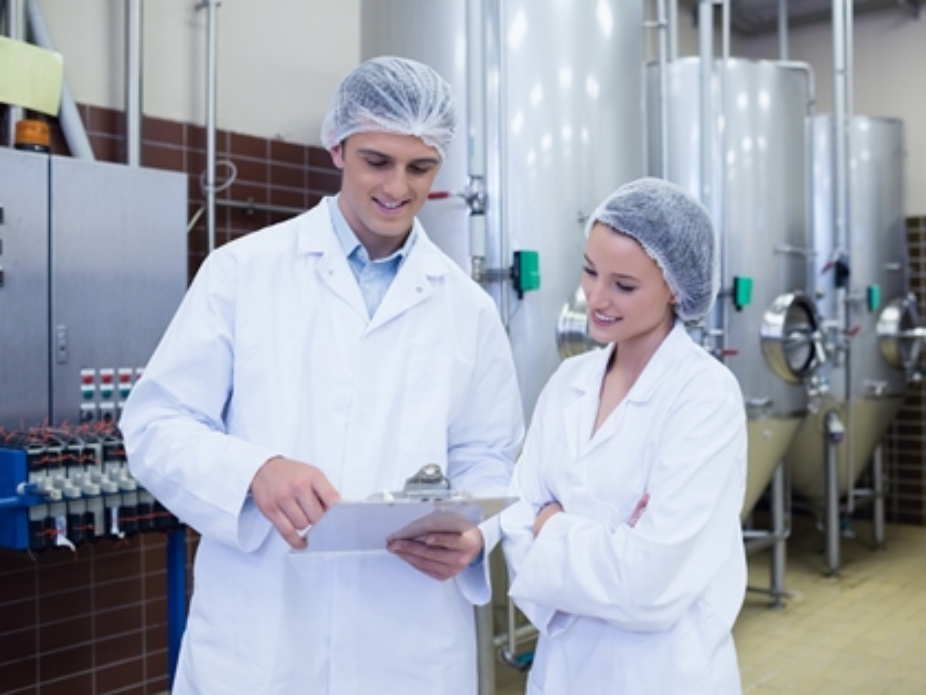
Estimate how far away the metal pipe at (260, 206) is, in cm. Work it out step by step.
Edge pixels: (215, 201), (302, 212)
Real size: about 32.0 cm
Size in the image = sqrt((302 - 215)^2 + (212 - 201)^2) = 88 px
Focal length: about 950 px
Depth = focal length * real size / size in the image = 950 * 32.0 / 88 = 345.5 cm
